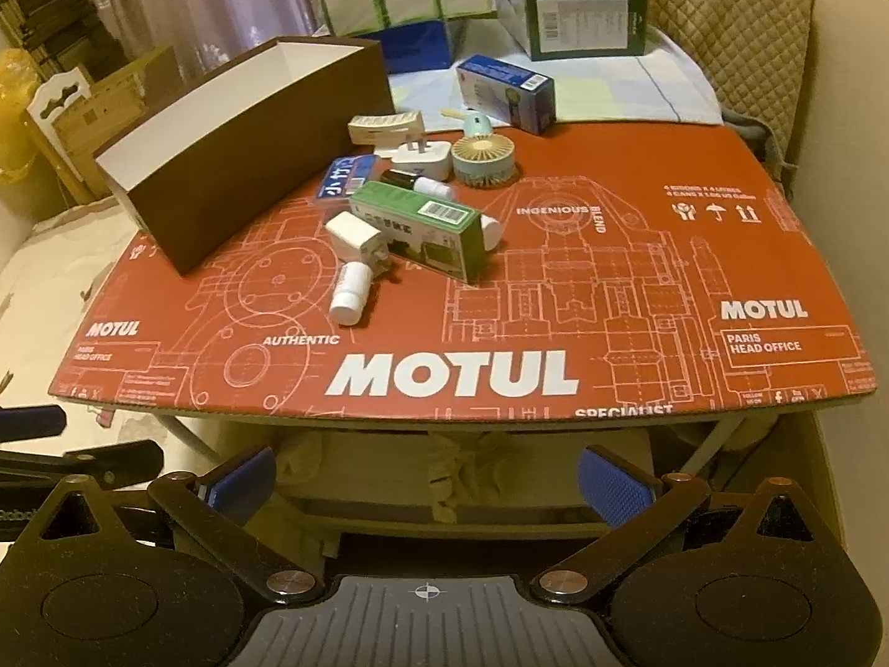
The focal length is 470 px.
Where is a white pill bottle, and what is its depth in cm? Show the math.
Location: (350, 289)
Opposite edges: (340, 324), (362, 263)
Span in pixels = √((362 − 340)² + (324 − 263)²) = 65 px
Physical span ≈ 5.3 cm
Depth = focal length × physical span ÷ span in pixels = 470 × 5.3 ÷ 65 = 38.3 cm
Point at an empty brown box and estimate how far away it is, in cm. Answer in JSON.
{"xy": [240, 155], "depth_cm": 42.7}
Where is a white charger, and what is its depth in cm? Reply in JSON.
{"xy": [357, 235], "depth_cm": 36.8}
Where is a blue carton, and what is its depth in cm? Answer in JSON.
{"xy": [505, 91], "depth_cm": 47.3}
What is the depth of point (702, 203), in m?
0.387
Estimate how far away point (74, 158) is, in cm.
112.1
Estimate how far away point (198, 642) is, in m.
0.042
